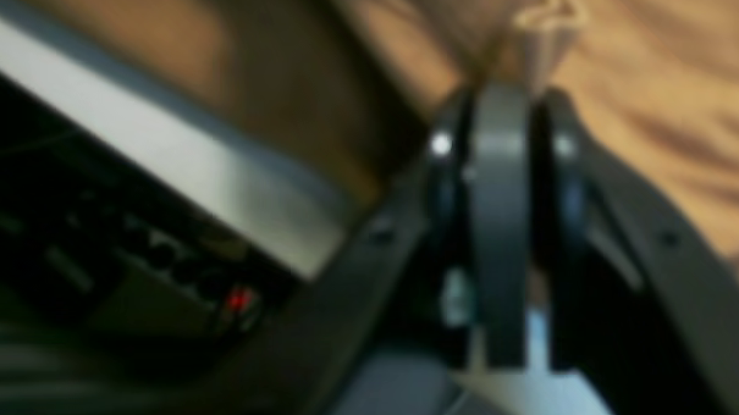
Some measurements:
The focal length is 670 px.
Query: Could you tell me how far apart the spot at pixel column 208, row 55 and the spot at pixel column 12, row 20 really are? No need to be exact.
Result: 8 centimeters
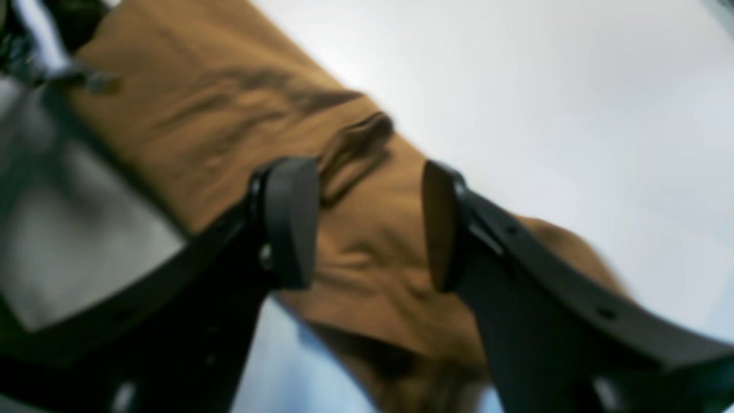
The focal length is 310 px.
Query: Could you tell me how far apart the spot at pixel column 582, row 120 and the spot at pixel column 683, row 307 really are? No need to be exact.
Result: 17 centimeters
